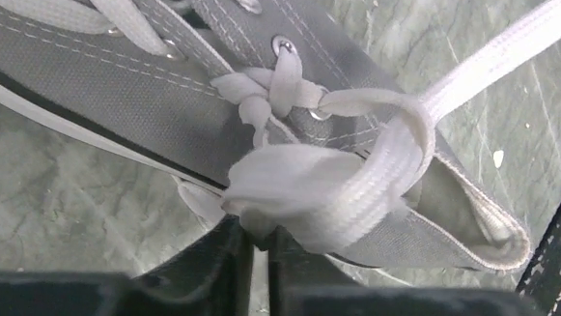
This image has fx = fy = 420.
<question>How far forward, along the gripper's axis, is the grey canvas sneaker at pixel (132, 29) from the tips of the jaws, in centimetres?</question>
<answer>0.9 cm.</answer>
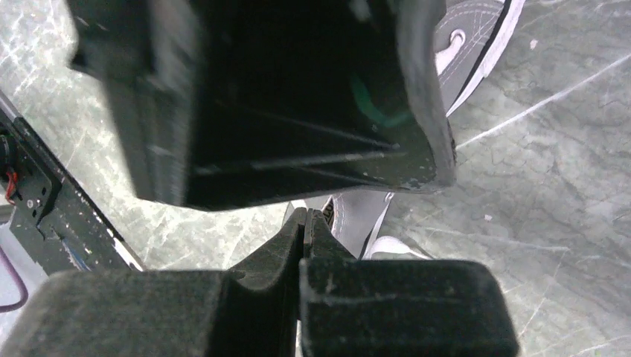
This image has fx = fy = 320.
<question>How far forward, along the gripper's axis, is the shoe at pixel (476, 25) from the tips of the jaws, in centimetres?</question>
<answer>8.4 cm.</answer>
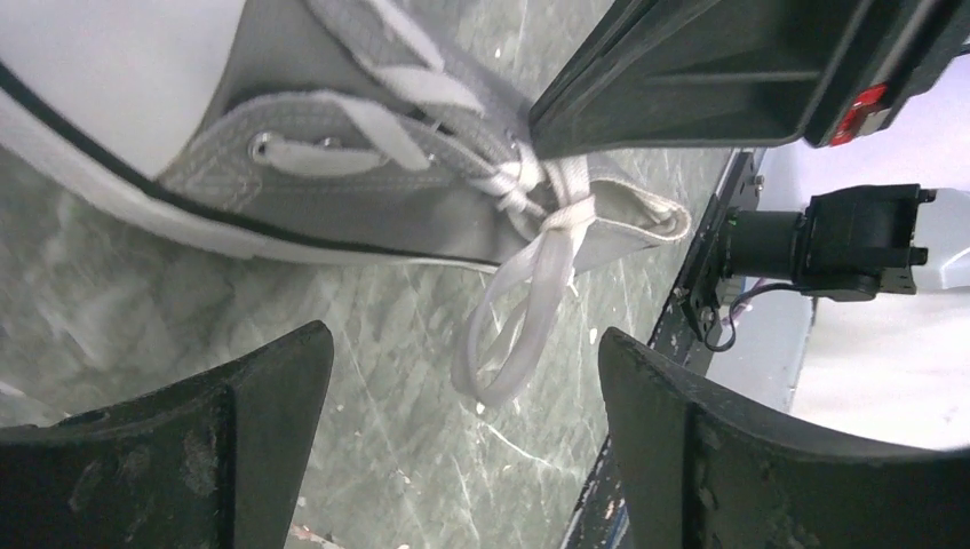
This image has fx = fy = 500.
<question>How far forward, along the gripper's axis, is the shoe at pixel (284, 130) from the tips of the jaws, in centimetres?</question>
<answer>2.2 cm.</answer>
